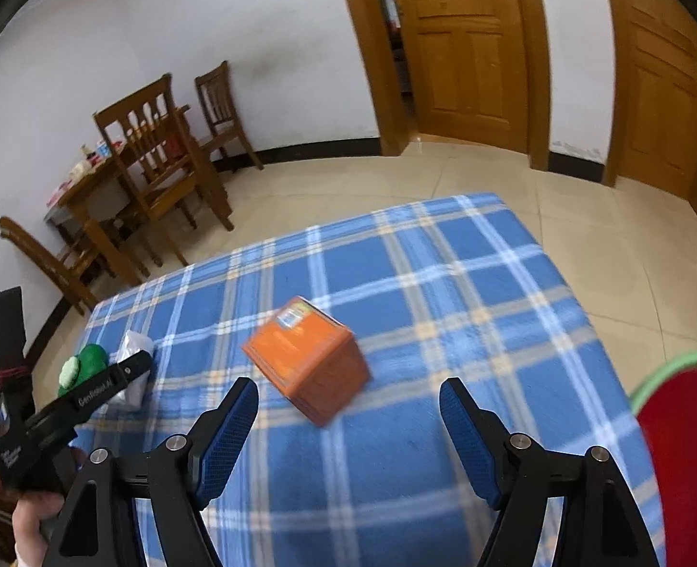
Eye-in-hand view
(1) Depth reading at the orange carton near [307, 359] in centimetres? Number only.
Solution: 13.0
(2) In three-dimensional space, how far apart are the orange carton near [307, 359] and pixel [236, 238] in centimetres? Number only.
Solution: 148.0
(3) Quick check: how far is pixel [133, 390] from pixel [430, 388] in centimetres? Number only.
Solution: 22.9
